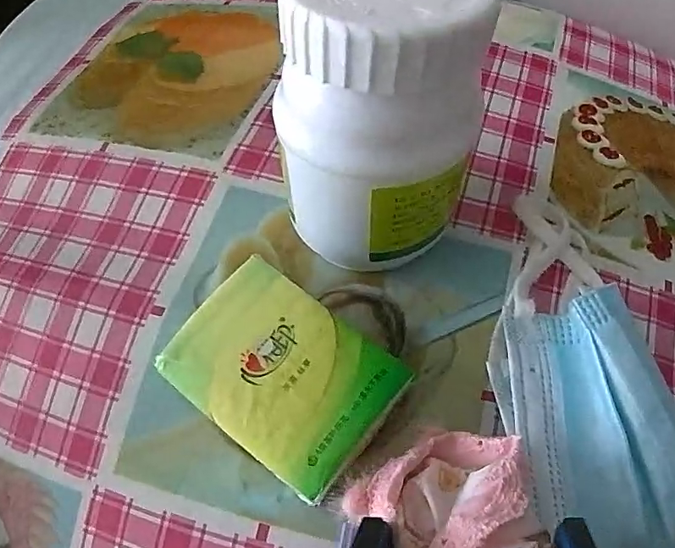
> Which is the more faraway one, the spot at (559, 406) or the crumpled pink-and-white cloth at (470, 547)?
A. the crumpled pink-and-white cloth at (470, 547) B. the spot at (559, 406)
B.
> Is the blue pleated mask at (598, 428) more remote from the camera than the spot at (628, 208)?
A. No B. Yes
A.
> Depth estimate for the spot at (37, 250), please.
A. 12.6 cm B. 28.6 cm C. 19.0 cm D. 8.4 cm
C.
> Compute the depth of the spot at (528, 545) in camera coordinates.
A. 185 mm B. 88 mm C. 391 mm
B.
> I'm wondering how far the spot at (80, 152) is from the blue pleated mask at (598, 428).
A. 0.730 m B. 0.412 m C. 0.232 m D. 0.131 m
C.
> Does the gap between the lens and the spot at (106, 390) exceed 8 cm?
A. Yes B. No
A.
